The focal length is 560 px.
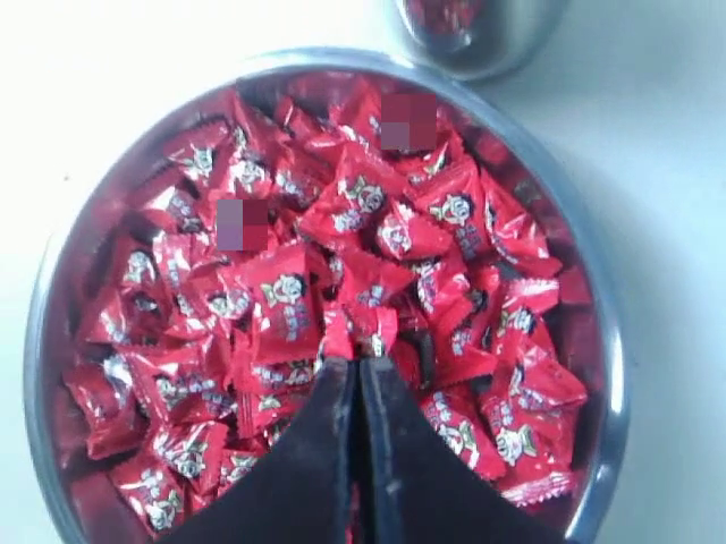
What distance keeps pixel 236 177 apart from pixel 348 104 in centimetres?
5.7

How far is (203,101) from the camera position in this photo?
231 mm

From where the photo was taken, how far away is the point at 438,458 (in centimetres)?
7.8

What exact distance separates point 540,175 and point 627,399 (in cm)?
7.7

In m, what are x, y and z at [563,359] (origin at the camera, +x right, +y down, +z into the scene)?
(0.074, 0.041, 0.207)

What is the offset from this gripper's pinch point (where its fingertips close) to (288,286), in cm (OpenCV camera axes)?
(-2.7, -1.8, 8.8)

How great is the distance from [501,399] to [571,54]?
5.51 inches

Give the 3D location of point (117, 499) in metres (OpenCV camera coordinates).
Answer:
(-0.103, 0.106, 0.237)

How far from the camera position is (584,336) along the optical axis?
0.624ft

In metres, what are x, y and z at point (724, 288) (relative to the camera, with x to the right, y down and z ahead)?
(0.132, 0.015, 0.206)

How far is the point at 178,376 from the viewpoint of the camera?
223 millimetres

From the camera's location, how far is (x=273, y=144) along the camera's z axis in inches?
8.86

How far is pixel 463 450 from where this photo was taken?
0.653 ft

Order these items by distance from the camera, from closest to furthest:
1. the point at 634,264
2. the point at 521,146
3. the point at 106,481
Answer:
1. the point at 521,146
2. the point at 634,264
3. the point at 106,481

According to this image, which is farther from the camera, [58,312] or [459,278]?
[58,312]

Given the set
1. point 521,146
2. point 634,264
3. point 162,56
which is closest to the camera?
point 521,146

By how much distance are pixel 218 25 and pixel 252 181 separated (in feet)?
0.296

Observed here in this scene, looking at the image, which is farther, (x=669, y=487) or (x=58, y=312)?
(x=58, y=312)

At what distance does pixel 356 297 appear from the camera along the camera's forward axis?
20.4 cm

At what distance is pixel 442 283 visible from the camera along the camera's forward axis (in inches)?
8.12

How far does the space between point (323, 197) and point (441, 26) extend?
7.7 cm

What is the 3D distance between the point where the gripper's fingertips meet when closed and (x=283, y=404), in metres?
0.110

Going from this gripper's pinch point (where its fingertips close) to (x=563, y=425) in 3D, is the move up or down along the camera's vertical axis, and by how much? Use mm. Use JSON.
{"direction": "down", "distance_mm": 26}

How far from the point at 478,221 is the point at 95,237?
0.165 metres

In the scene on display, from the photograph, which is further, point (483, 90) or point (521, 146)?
point (483, 90)

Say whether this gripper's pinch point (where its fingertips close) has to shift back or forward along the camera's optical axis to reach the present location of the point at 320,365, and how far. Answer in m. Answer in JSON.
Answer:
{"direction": "forward", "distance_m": 0.091}

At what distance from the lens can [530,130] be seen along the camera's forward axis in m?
0.229
